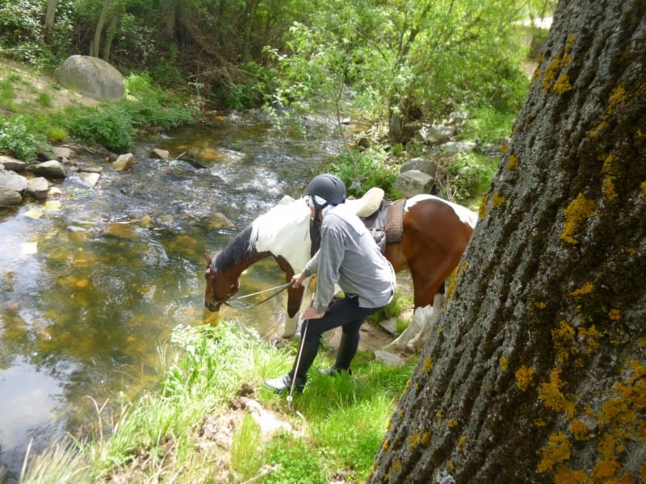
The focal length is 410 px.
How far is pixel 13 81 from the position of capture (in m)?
10.3

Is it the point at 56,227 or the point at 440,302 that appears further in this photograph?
the point at 56,227

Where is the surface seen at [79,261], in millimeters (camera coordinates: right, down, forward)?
(-3638, 296, 6152)

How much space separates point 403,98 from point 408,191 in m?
4.08

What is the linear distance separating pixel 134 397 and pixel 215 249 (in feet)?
10.7

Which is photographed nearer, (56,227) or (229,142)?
(56,227)

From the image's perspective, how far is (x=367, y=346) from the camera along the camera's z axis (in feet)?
16.7

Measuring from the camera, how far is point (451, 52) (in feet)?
32.9

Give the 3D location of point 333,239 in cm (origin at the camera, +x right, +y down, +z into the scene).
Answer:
(8, -2, 305)

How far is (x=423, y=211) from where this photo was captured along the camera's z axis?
472 cm

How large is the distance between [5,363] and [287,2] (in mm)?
17107

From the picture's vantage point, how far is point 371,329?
5.46m

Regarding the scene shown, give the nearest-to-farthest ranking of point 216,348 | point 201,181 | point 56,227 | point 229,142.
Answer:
1. point 216,348
2. point 56,227
3. point 201,181
4. point 229,142

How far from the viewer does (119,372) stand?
4.41 metres

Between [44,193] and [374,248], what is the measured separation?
7056 mm

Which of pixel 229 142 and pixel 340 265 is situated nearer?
pixel 340 265

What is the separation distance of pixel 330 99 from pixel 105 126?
5763 millimetres

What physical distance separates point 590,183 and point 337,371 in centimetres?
322

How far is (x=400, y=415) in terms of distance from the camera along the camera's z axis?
5.22 feet

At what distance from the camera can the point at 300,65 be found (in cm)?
820

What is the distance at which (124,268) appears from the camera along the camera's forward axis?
20.4 ft

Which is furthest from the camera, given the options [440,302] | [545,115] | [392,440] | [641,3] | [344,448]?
[440,302]

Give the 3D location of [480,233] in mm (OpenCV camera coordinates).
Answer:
(493, -27, 1292)
